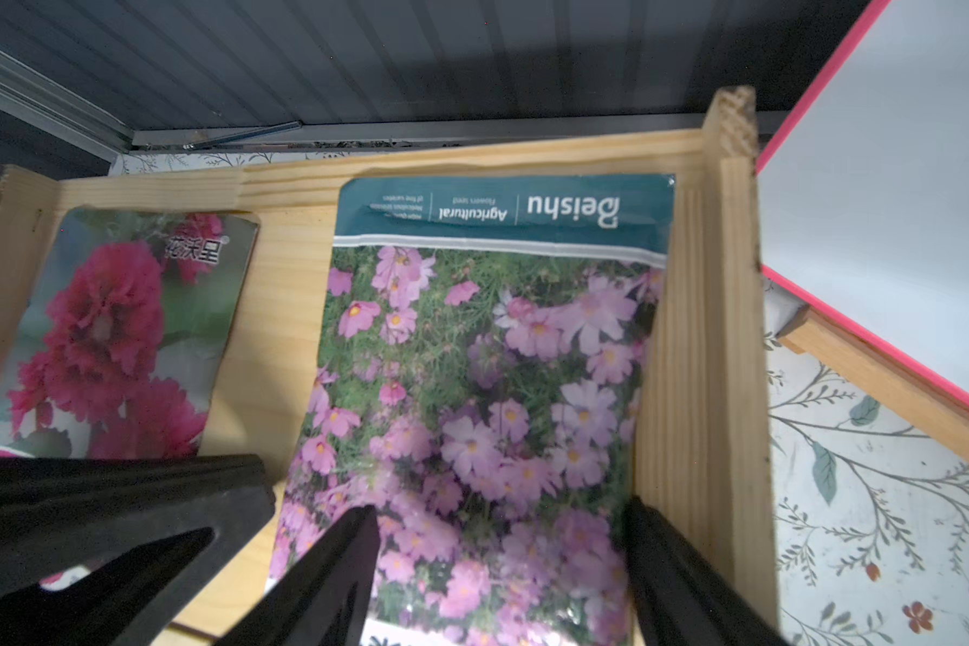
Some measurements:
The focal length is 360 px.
- How much lateral travel brings the tool tip in line with the red-flowered foil seed bag at pixel 112,338?
- left: 6.5 inches
- how far do the fingers have to go forward to get to the red-flowered foil seed bag at pixel 112,338
- about 2.7 inches
- Which way is the pink-edged whiteboard at pixel 929,168 from the fingertips, left or right, and how far?
- right: 7.7 inches
- Approach-axis distance from fingertips to the pink-edged whiteboard at pixel 929,168, please.
- about 4.7 inches
